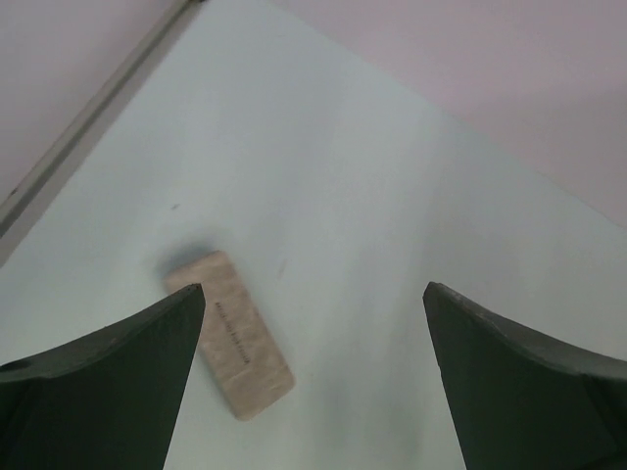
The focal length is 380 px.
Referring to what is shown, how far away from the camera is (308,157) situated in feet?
1.678

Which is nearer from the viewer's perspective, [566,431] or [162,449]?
[566,431]

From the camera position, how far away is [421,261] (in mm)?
529

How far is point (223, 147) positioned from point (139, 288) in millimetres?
194

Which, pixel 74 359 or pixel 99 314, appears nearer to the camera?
pixel 74 359

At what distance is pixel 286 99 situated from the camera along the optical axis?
529mm

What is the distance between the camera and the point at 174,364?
119mm

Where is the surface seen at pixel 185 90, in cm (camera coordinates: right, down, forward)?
(-16.3, -18.3, 47.2)

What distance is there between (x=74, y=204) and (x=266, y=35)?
355 millimetres

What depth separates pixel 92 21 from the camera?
1.290ft

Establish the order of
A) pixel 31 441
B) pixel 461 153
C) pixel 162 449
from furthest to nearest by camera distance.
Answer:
pixel 461 153
pixel 162 449
pixel 31 441

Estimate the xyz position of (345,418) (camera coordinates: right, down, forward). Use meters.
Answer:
(0.031, 0.199, 0.419)

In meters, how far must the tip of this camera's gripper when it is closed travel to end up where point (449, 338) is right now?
0.054

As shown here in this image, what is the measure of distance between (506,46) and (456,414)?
1.866 ft

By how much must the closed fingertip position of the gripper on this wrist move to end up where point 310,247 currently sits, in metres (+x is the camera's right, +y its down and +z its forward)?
(-0.007, -0.006, 0.320)

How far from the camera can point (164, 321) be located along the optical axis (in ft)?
0.366

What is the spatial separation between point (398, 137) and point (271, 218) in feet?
0.845

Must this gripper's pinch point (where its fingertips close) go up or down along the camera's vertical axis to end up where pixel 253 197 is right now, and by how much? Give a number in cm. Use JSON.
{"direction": "up", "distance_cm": 6.7}

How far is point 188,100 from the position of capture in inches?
18.47

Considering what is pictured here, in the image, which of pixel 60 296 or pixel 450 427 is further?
pixel 450 427

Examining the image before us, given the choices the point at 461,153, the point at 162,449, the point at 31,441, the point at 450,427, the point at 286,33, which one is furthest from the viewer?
the point at 461,153

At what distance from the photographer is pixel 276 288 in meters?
0.436

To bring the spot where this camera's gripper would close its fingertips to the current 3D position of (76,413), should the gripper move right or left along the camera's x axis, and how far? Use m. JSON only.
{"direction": "left", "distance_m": 0.044}

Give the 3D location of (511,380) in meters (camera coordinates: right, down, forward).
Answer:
(0.043, 0.032, 0.084)

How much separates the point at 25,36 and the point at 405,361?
502 mm

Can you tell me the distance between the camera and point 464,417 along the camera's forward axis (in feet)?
0.365

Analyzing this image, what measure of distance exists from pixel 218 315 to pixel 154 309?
26.5 cm
